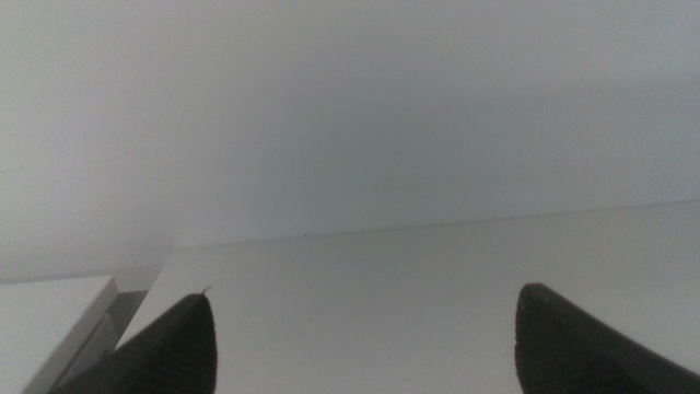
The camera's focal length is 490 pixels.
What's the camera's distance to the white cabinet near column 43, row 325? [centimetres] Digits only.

51.4

